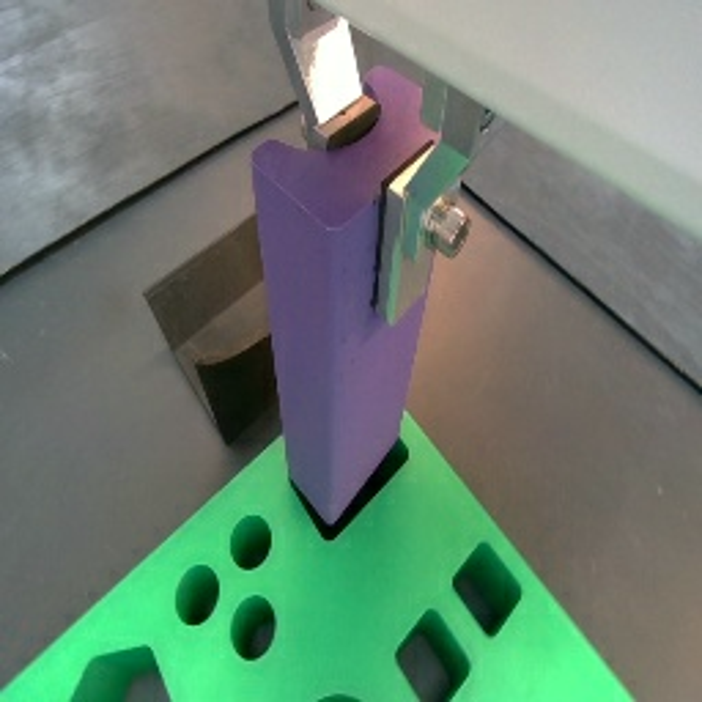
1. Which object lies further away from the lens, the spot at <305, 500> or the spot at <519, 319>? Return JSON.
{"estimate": "spot at <519, 319>"}
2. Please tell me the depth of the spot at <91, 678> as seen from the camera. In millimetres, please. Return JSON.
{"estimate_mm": 203}
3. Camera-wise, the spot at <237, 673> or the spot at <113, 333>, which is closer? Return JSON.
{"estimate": "spot at <237, 673>"}
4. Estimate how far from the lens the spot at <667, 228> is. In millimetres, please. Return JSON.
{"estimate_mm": 326}
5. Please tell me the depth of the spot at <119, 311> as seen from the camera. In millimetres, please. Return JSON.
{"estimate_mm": 359}
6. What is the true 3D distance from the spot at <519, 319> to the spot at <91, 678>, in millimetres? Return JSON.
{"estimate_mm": 333}
